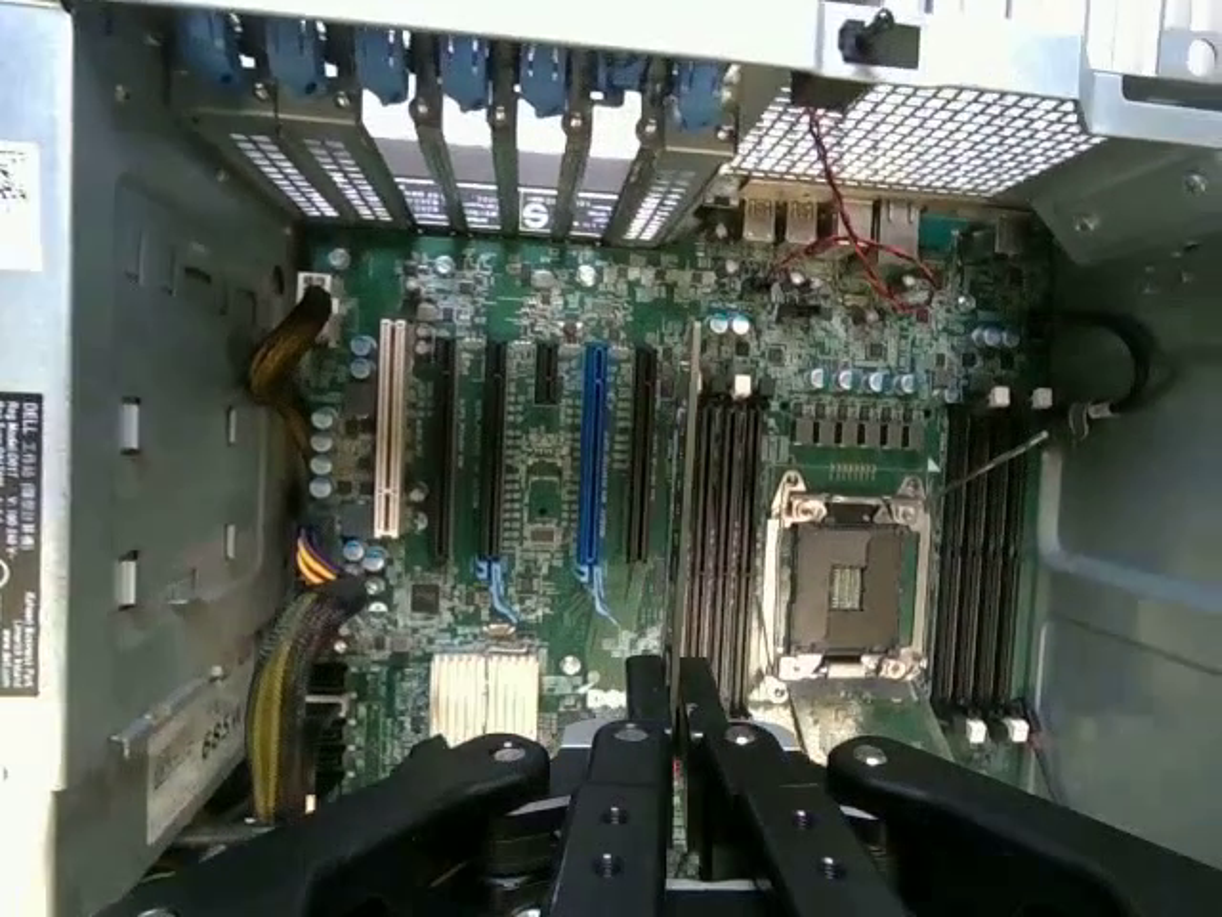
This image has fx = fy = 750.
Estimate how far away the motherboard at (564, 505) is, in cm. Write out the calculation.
True size ≈ 27.2 cm
Opposite edges: (306, 514), (936, 493)
Size in pixels = √((936 − 306)² + (514 − 493)²) = 630 px
Depth = focal length × true size / size in pixels = 750 × 27.2 / 630 = 32.4 cm
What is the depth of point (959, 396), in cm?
33.3
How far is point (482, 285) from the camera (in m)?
0.311
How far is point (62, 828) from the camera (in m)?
0.163
